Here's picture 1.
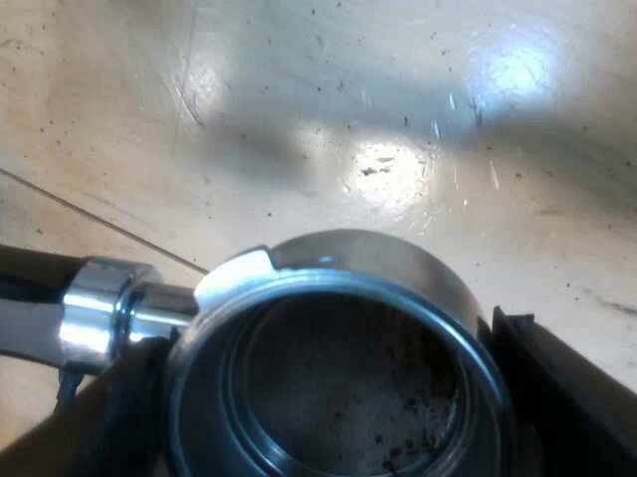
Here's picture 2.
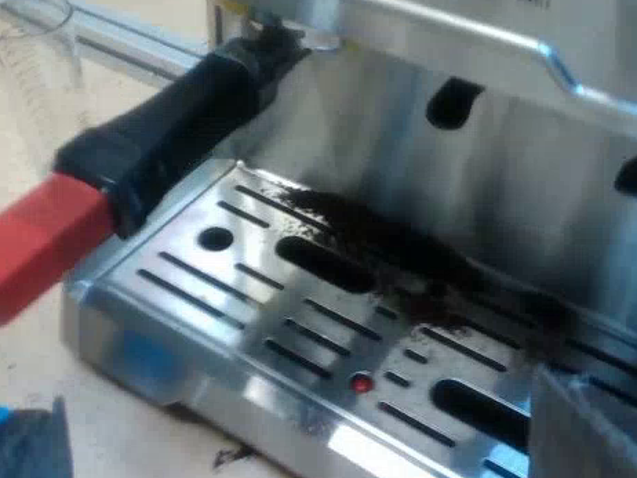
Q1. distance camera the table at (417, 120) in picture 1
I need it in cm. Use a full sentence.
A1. In camera coordinates, the table at (417, 120) in picture 1 has a depth of 24.5 centimetres.

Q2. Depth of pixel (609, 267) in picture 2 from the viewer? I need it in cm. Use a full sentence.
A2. Pixel (609, 267) in picture 2 has a depth from the camera of 38.0 centimetres.

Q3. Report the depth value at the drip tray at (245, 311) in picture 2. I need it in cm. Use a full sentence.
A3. The distance between the lens and the drip tray at (245, 311) in picture 2 is 39.7 centimetres.

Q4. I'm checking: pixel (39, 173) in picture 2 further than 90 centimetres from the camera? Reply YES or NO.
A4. NO

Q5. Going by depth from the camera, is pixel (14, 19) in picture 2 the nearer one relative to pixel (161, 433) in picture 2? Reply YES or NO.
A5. NO

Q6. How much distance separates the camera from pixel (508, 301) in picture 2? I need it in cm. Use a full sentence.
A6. Seen from the camera, pixel (508, 301) in picture 2 lies at a depth of 40.4 centimetres.

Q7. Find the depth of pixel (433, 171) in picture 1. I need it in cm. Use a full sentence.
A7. The distance from the camera to pixel (433, 171) in picture 1 is 24.8 centimetres.

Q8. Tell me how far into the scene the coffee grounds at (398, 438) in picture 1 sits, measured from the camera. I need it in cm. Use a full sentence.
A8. From where the picture was taken, the coffee grounds at (398, 438) in picture 1 is about 12.9 centimetres away.

